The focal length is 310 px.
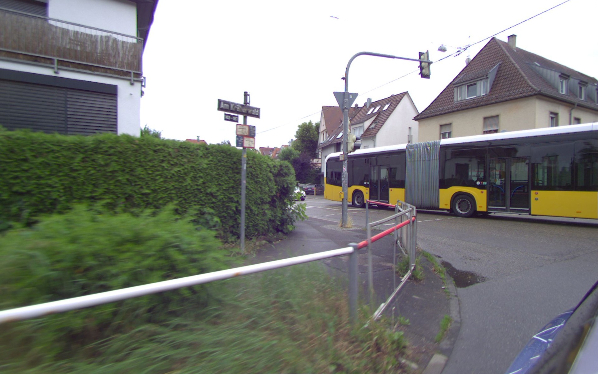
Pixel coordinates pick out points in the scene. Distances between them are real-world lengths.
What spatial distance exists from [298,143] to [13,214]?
62.6 m

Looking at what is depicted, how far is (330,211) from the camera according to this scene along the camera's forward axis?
52.0 feet

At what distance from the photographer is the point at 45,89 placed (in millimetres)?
7622

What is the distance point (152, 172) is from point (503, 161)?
14040 millimetres

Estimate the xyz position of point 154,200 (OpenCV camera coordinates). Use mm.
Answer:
(-2250, 257, 4955)

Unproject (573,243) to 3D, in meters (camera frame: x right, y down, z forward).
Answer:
(6.59, 1.36, 7.31)

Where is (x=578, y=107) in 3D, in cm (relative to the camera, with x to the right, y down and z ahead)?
(2234, -578, 2435)

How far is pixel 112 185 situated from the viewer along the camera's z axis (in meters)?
4.55

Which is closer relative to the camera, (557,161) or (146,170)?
(146,170)

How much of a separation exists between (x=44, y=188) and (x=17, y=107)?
495 centimetres

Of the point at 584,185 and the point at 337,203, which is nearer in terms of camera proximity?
the point at 584,185

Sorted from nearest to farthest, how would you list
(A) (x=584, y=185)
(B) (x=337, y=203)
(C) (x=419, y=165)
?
(A) (x=584, y=185) < (C) (x=419, y=165) < (B) (x=337, y=203)

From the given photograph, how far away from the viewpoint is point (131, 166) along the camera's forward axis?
4736 mm

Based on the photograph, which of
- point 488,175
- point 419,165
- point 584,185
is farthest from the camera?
point 419,165

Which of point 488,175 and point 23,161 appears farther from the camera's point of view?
point 488,175

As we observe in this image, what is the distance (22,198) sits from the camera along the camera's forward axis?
13.3ft

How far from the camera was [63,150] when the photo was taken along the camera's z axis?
4.26m

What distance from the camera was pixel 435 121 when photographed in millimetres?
28804

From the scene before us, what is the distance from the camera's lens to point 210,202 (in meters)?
5.62

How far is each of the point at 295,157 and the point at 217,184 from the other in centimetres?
4530

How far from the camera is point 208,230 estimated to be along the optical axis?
642 centimetres

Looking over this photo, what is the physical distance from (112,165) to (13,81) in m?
5.27

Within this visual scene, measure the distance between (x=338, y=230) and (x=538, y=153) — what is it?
26.7 ft
